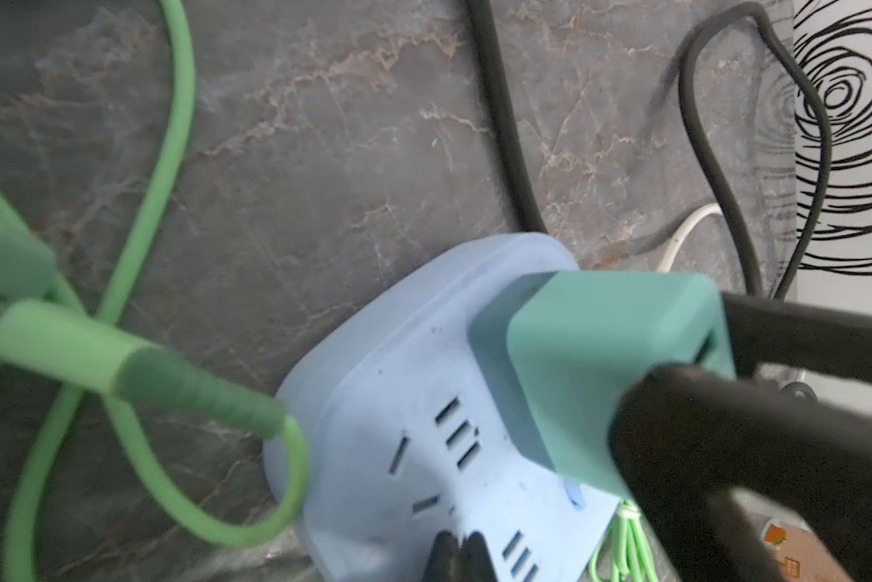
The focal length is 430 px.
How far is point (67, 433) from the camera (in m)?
0.080
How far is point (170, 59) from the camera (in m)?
0.089
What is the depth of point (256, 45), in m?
0.099
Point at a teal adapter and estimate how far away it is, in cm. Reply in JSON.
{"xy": [582, 364], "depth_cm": 7.7}
